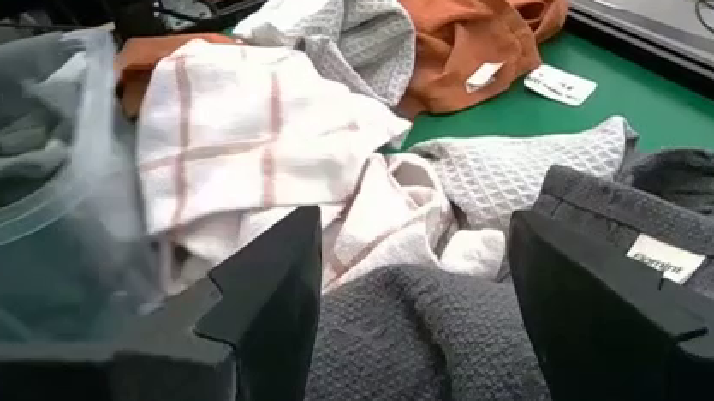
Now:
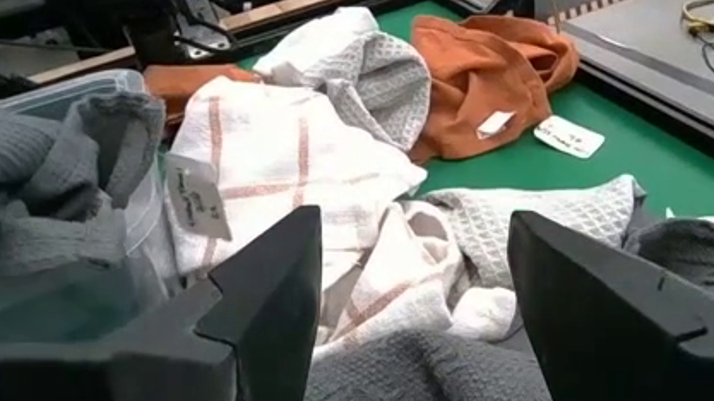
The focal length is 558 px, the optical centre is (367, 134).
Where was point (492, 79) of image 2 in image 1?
[479, 30]
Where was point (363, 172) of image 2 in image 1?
[340, 124]
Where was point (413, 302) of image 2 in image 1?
[395, 246]
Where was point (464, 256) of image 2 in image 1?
[452, 204]
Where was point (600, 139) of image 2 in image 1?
[591, 86]
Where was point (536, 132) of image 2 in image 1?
[526, 82]
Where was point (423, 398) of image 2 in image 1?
[405, 334]
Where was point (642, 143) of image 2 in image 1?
[635, 87]
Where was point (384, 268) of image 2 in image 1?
[366, 218]
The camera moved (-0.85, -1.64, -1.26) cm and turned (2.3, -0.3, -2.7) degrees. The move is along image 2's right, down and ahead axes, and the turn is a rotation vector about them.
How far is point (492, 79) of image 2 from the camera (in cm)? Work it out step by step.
Same point in image 1: (479, 30)
Lens distortion: small
Without the rotation = (479, 30) rotated by (-2.3, 0.3, 2.7) degrees = (486, 58)
Disparity in y = 58 - 79 = -21 px
Pixels from centre = 58 - 134 = -76 px
Depth = (focal length * move down - pixels from centre * move ahead) / disparity = (558 * (-1.64) - (-76) * (-1.26)) / (-21) = (-915.12 - 95.76) / (-21) = -1010.88 / (-21) = 48.1 cm
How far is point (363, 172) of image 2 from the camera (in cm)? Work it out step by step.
Same point in image 1: (340, 124)
Lens distortion: small
Without the rotation = (340, 124) rotated by (-2.3, 0.3, 2.7) degrees = (343, 145)
Disparity in y = 145 - 172 = -27 px
Pixels from centre = 145 - 134 = 11 px
Depth = (focal length * move down - pixels from centre * move ahead) / disparity = (558 * (-1.64) - 11 * (-1.26)) / (-27) = (-915.12 - (-13.86)) / (-27) = -901.26 / (-27) = 33.4 cm
